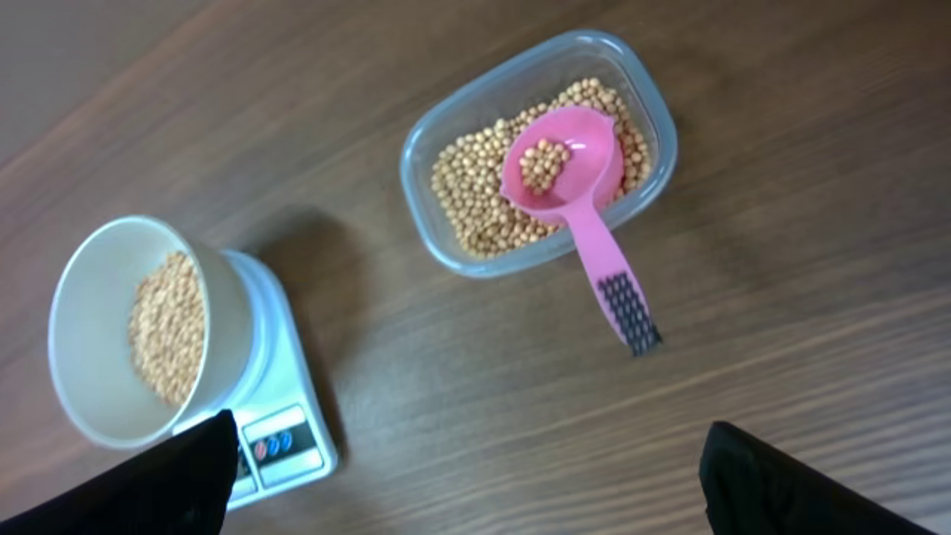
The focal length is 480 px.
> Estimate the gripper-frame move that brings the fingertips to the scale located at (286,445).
Left 15.3 centimeters; down 22.5 centimeters; forward 22.4 centimeters.
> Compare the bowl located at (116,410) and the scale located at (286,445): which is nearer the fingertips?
The scale.
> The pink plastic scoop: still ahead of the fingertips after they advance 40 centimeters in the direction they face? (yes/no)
No.
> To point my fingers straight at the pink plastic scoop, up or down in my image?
Up.
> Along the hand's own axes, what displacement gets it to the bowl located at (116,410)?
Left 28.2 centimeters; down 19.0 centimeters; forward 22.3 centimeters.
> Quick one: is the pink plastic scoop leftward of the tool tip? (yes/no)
No.
